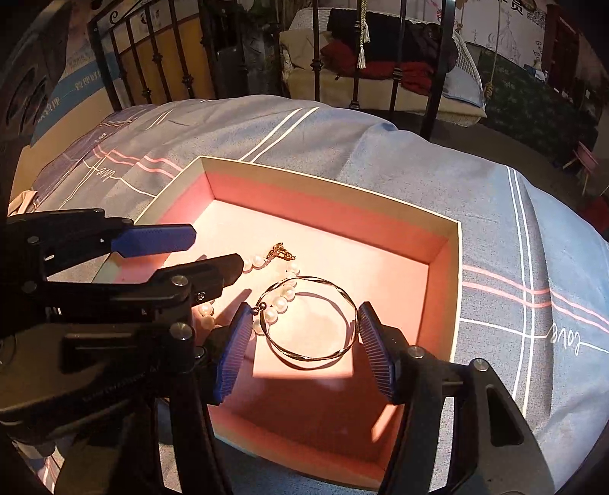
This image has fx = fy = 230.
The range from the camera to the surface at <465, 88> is 77.0cm.
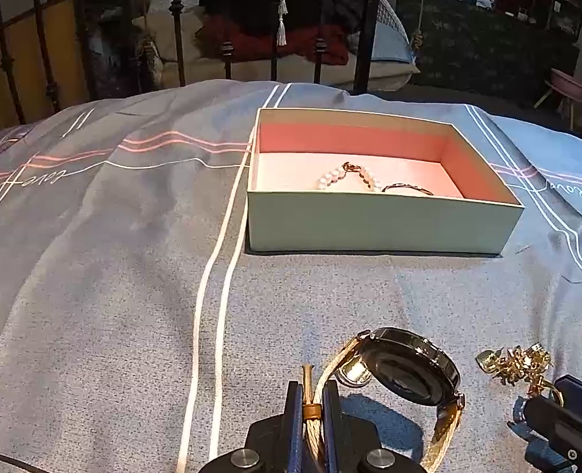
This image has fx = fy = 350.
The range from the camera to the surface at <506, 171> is 35.7cm.
